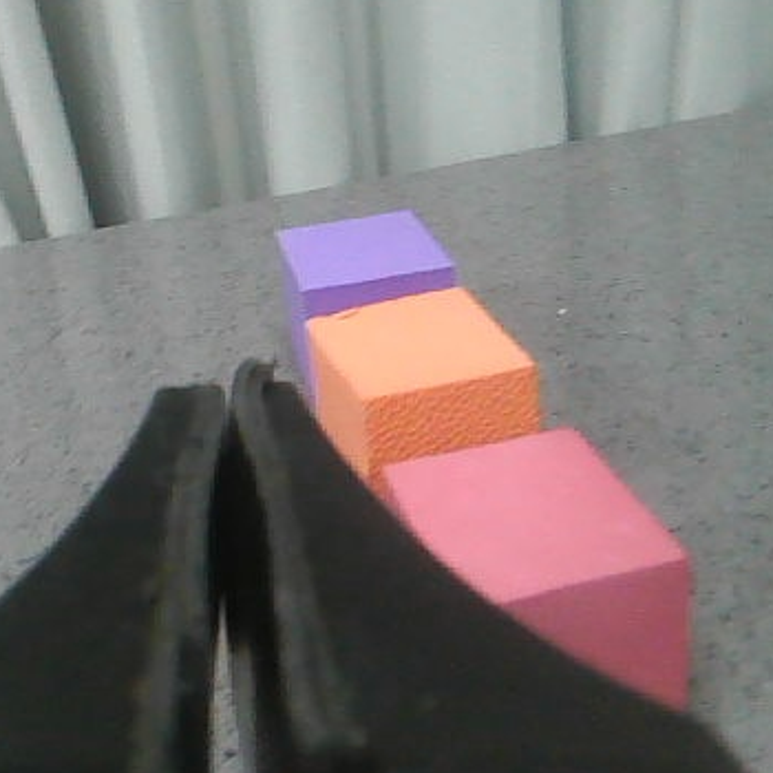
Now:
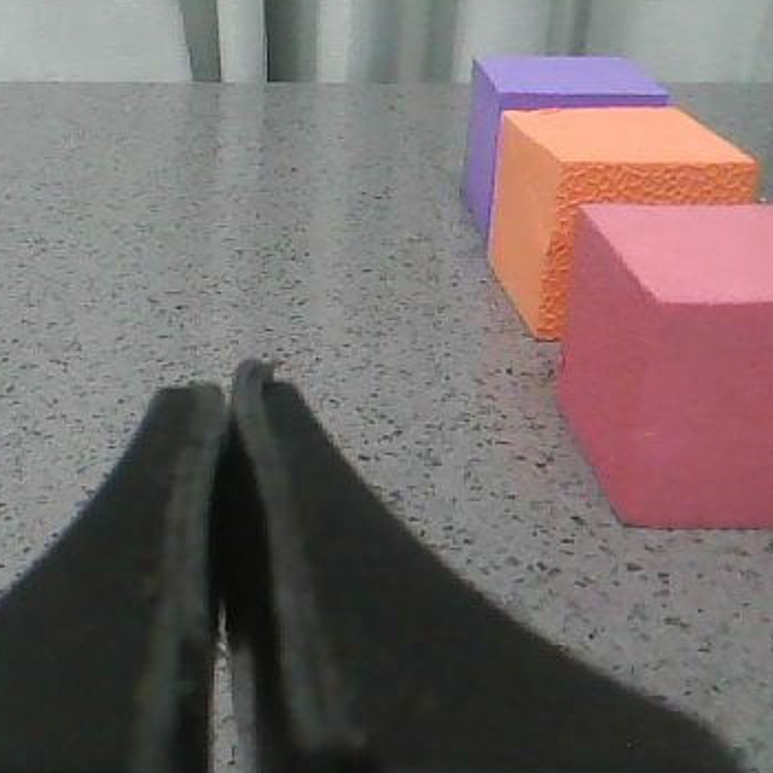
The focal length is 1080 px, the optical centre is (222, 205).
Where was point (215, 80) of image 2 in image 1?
[40, 236]
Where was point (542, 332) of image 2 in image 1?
hidden
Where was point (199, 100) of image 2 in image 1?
[28, 269]
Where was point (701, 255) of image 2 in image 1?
[493, 528]
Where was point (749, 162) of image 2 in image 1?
[530, 364]
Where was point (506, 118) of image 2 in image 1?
[312, 329]
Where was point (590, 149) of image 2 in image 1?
[389, 371]
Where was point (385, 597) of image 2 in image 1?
on the gripper
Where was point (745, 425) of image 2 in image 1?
hidden
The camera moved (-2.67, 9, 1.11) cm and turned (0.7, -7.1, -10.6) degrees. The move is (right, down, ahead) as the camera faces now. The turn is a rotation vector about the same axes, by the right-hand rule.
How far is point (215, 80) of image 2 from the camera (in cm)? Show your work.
In image 1: (40, 236)
Lens distortion: small
With the camera's turn undone = (40, 236) rotated by (-0.7, 7.1, 10.6) degrees = (171, 227)
Shift in y = 227 - 80 = 147 px
Pixels from centre = 227 - 205 = 22 px
Depth = (focal length * move down - pixels from centre * move ahead) / shift = (1080 * 9 - 22 * 1.11) / 147 = (9720 - 24.42) / 147 = 9695.58 / 147 = 66.0 cm
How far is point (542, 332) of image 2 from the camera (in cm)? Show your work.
In image 1: hidden, so can't triangulate
Estimated depth ≈ 34.3 cm
